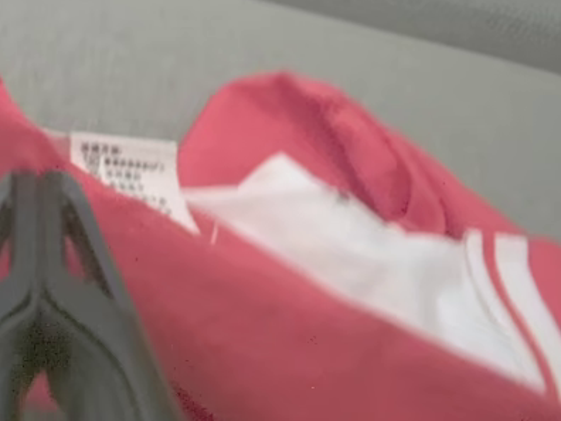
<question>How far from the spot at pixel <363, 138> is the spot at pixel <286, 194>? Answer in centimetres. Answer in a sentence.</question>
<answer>The Euclidean distance from the spot at pixel <286, 194> to the spot at pixel <363, 138> measures 6.3 centimetres.</answer>
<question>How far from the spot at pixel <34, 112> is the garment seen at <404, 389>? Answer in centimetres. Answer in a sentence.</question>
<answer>The Euclidean distance from the garment seen at <404, 389> to the spot at pixel <34, 112> measures 13.7 centimetres.</answer>
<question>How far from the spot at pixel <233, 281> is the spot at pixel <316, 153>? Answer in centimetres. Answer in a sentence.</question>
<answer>The Euclidean distance from the spot at pixel <316, 153> to the spot at pixel <233, 281> measures 12.4 centimetres.</answer>
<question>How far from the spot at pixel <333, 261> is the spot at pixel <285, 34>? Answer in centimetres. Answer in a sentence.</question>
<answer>The Euclidean distance from the spot at pixel <285, 34> to the spot at pixel <333, 261> measures 17.9 centimetres.</answer>
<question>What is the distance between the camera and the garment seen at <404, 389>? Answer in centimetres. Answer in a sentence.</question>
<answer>In this image, the depth of the garment seen at <404, 389> is roughly 16.4 centimetres.</answer>
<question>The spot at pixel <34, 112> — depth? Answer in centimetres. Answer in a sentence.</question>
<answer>Relative to the camera, the spot at pixel <34, 112> sits at a depth of 22.2 centimetres.</answer>
